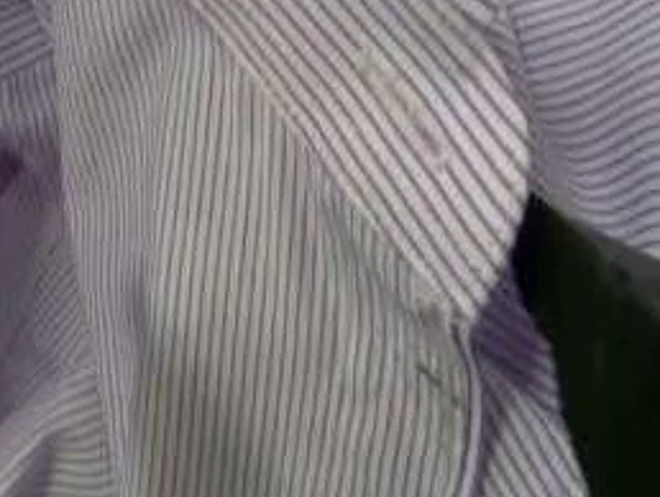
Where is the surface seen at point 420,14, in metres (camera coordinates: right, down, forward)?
(0.014, -0.028, 0.137)

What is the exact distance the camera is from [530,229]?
143 millimetres

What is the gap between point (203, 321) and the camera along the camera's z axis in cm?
15.2

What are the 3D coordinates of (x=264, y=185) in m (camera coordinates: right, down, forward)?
(-0.012, -0.008, 0.150)

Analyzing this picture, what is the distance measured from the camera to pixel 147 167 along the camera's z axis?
0.522ft

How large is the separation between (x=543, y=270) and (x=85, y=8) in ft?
0.308

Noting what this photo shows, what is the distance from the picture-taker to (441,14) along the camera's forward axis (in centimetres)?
13.7

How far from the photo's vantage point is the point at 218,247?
0.152 m

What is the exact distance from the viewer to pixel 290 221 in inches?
5.87

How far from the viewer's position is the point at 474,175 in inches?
5.39

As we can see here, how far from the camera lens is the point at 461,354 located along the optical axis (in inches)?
5.55

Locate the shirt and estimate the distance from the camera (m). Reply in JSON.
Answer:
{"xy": [231, 21], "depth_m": 0.148}

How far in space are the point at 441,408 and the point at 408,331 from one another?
1.1 cm

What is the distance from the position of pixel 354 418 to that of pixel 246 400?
2.0 cm

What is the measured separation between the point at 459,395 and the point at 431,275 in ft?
0.057
